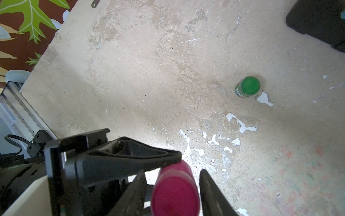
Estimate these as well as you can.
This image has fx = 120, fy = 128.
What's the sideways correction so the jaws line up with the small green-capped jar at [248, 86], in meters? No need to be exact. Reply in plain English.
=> The lateral move that lines the hand up with the small green-capped jar at [248, 86] is 0.14 meters to the right.
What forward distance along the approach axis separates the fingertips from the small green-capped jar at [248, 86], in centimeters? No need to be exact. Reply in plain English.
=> To be level with the small green-capped jar at [248, 86], the gripper must still advance 15 centimeters.
